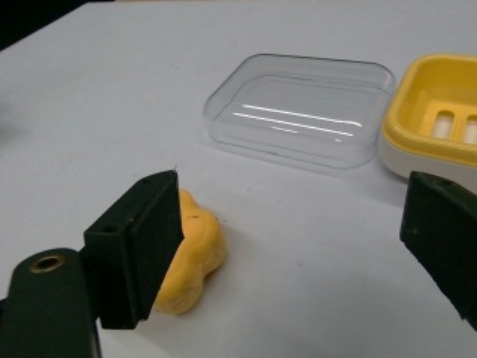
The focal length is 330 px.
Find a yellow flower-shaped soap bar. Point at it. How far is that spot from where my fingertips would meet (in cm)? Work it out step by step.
Where the fingertips would meet: at (288, 197), depth ≈ 11.2 cm
Yellow flower-shaped soap bar: at (201, 254), depth ≈ 15.3 cm
Forward = object depth − fingertip depth = 15.3 − 11.2 = 4.1 cm
Right of the fingertips ≈ -3.8 cm
Down from the fingertips ≈ 2.9 cm
Straight-line distance = √(forward² + right² + down²) = √(4.1² + (-3.8)² + 2.9²) = 6.3 cm
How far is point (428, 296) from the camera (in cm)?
14.7
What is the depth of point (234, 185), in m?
0.213
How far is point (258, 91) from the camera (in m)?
0.283
